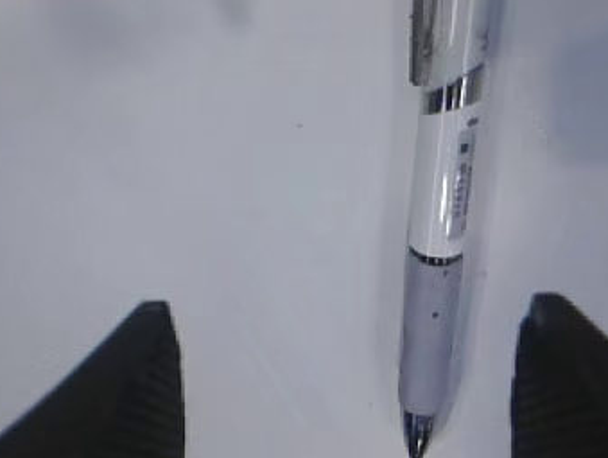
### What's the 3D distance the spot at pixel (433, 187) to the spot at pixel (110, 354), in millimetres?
94 millimetres.

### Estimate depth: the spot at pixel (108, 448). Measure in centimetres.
9.2 centimetres.

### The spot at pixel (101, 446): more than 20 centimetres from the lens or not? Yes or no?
No.

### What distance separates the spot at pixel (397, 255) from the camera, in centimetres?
19.8 centimetres.

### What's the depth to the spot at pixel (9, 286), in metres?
0.231 metres.

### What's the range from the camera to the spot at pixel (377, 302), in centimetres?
20.5 centimetres.

